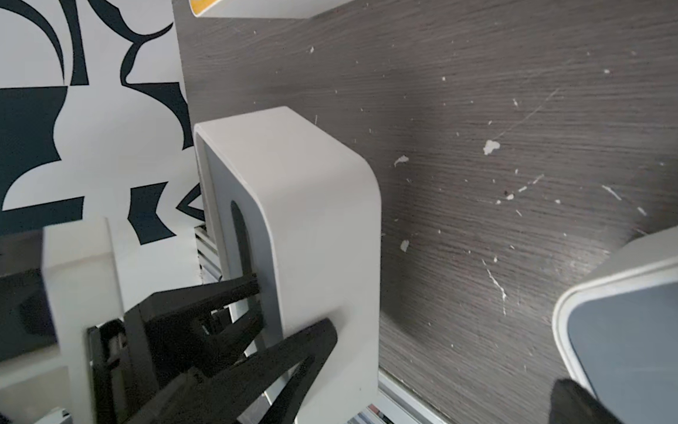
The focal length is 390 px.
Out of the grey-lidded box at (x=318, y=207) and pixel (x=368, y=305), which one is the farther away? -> pixel (x=368, y=305)
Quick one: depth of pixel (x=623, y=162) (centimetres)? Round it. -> 16
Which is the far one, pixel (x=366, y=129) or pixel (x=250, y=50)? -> pixel (x=250, y=50)
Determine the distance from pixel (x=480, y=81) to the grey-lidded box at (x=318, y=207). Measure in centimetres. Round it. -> 11
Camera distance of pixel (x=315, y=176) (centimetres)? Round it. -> 19
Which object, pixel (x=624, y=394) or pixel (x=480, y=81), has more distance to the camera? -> pixel (x=480, y=81)
